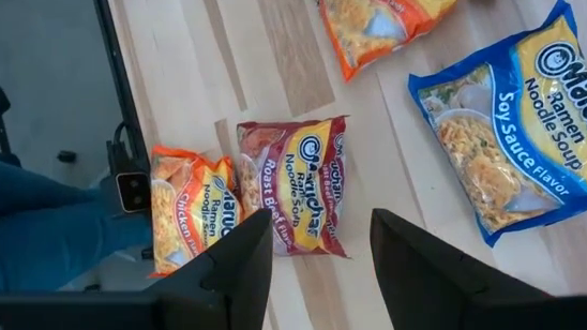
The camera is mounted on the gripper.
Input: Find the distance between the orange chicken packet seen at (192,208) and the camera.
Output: 34.5 cm.
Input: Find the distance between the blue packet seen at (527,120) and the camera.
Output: 24.3 cm.
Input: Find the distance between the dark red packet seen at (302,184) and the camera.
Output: 29.7 cm.
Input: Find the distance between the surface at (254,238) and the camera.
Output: 8.1 cm.
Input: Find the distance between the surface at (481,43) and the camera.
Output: 29.0 cm.
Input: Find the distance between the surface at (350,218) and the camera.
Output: 32.9 cm.
